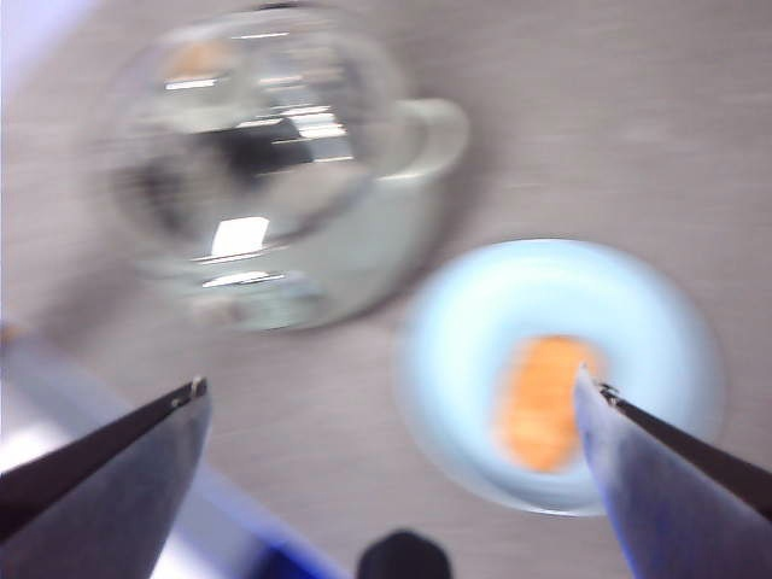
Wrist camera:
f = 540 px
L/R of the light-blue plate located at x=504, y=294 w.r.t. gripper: right
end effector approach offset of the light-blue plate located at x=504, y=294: 284 mm
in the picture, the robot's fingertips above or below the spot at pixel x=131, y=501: above
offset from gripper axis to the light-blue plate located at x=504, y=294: right by 87 mm, down by 89 mm
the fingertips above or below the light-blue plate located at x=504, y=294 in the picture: below
